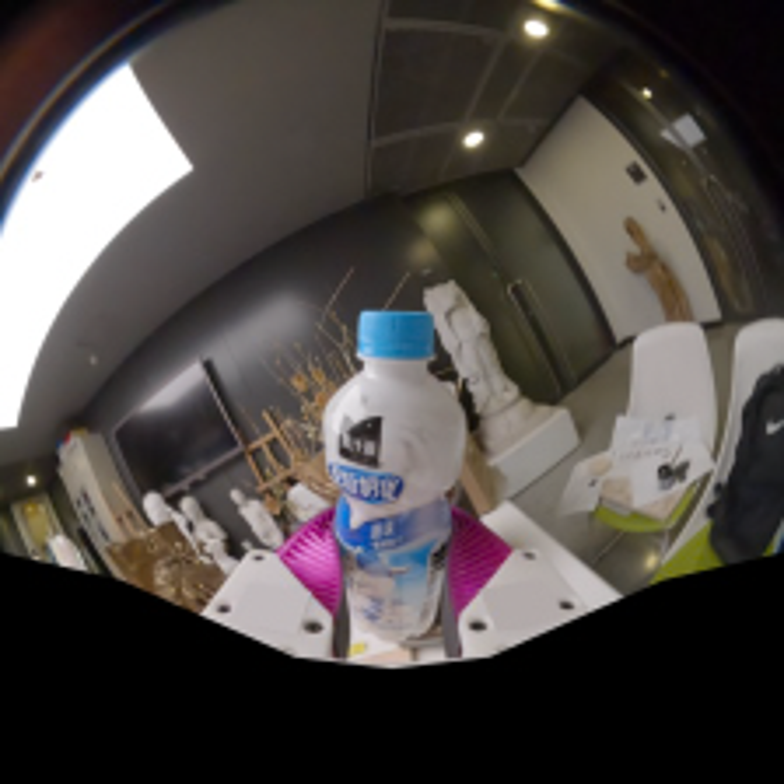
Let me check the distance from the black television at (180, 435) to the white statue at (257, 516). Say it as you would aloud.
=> One hundred five centimetres.
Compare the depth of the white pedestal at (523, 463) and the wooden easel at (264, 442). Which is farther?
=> The wooden easel.
